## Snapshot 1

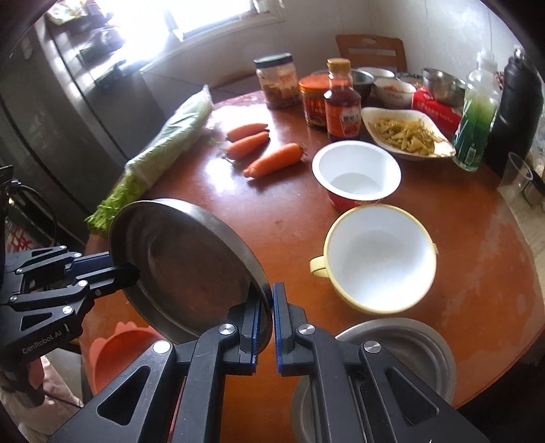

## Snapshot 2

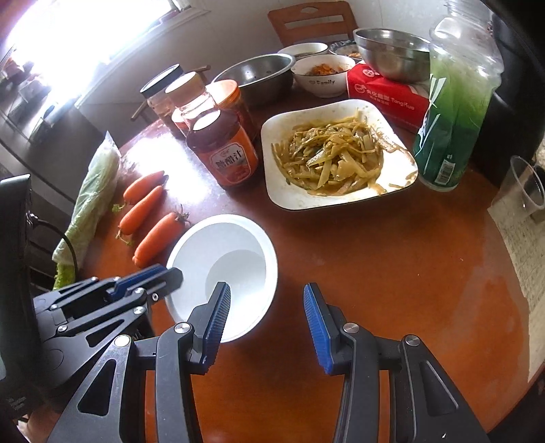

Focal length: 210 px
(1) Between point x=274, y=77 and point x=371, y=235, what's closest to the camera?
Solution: point x=371, y=235
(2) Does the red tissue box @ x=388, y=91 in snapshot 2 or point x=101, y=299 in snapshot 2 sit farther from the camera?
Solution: the red tissue box @ x=388, y=91 in snapshot 2
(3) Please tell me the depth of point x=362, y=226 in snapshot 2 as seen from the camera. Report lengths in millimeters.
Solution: around 198 millimeters
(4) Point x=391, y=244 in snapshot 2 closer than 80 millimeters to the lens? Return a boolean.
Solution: false
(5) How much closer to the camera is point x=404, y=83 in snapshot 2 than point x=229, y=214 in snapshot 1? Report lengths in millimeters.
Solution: 136 millimeters
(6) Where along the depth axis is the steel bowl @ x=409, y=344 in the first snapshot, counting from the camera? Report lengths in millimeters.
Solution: around 137 millimeters
